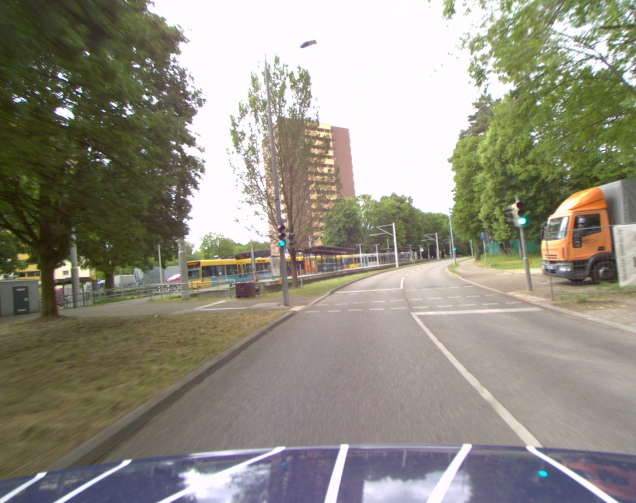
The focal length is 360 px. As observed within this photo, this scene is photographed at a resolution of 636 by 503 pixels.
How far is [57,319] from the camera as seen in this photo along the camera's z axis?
1238cm

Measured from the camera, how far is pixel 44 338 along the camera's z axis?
31.2 ft

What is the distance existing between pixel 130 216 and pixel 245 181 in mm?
13971

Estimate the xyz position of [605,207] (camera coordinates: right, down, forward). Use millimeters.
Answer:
(9729, -1474, 11538)

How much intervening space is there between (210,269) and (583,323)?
30.8 meters

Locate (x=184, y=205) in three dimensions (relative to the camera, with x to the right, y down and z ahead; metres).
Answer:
(-4.58, -1.58, 13.08)

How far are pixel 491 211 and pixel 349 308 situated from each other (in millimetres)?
23242

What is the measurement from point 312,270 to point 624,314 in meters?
37.3

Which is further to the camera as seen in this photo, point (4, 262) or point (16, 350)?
point (4, 262)

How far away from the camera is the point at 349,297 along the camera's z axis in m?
16.4

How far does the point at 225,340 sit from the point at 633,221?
1299 centimetres

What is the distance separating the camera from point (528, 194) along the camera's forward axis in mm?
27938

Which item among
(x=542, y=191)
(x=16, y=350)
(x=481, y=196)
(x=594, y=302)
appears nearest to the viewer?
(x=16, y=350)

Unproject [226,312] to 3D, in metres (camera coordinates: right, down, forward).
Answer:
(-3.39, 2.33, 14.03)

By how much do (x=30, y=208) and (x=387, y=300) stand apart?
10635 mm

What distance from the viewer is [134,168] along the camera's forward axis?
21.7 feet

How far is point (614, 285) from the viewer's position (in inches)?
434

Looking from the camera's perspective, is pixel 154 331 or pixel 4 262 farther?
pixel 4 262

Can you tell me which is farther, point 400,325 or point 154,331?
point 154,331

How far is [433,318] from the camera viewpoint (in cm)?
918

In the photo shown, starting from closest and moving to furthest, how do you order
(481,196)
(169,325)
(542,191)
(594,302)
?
(594,302) → (169,325) → (542,191) → (481,196)

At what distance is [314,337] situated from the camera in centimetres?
813

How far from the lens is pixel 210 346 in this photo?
729 centimetres
